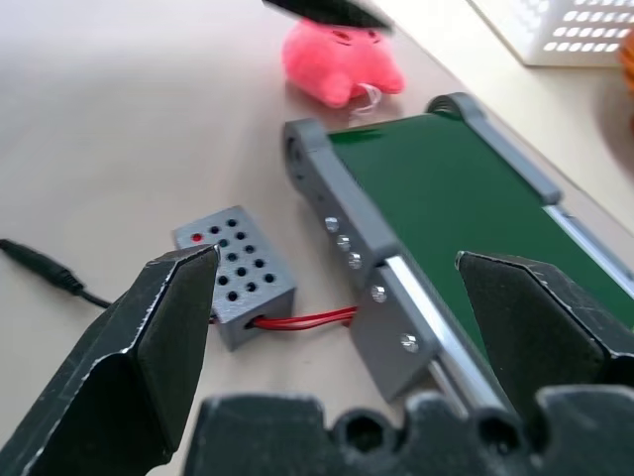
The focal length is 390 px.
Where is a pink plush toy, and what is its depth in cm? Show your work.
Position in the image: (329, 59)
Endpoints: (282, 58), (401, 76)
Span in pixels = sqrt((401 - 282)^2 + (76 - 58)^2) = 120 px
Actual span: about 9.7 cm
Depth = focal length * actual span / span in pixels = 390 * 9.7 / 120 = 31.5 cm
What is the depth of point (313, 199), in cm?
20.2
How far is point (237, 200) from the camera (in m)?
0.254
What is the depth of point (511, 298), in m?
0.078
